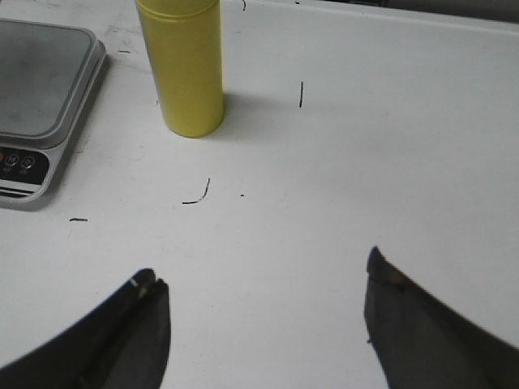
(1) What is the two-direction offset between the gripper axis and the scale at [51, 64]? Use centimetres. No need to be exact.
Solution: The sideways and vertical offset from the gripper's axis to the scale at [51, 64] is 21 centimetres to the left and 4 centimetres up.
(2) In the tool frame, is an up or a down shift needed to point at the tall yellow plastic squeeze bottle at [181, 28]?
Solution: For pointing at the tall yellow plastic squeeze bottle at [181, 28], the required vertical shift in the end effector's frame is up.
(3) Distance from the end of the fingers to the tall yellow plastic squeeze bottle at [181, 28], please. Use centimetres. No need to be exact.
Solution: Around 24 centimetres to the tall yellow plastic squeeze bottle.
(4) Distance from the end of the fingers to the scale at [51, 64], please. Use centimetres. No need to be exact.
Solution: Around 38 centimetres to the scale.
